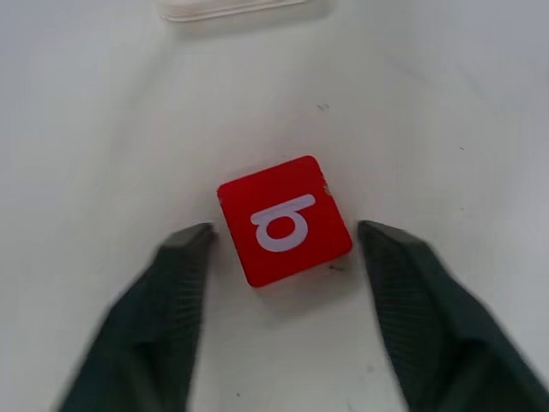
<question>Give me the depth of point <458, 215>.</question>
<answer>Estimated at 11 cm.</answer>
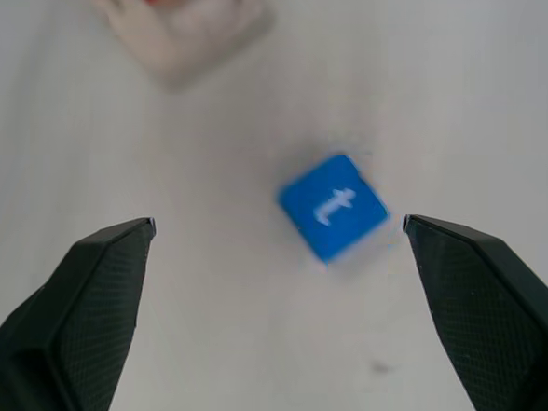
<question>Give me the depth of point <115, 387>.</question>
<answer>Estimated at 8 cm.</answer>
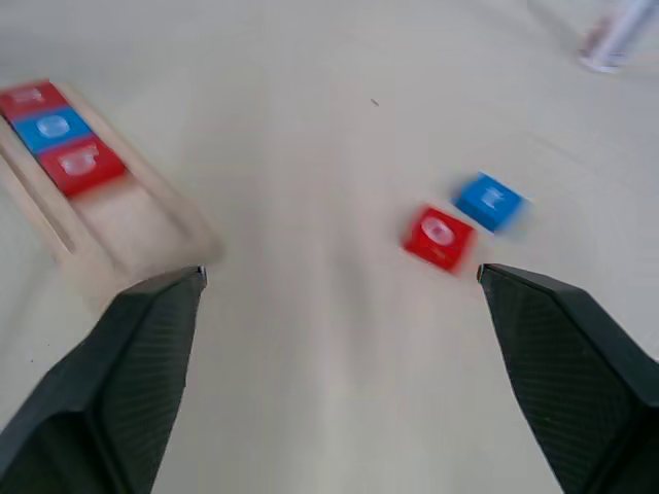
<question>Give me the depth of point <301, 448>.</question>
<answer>Estimated at 16 cm.</answer>
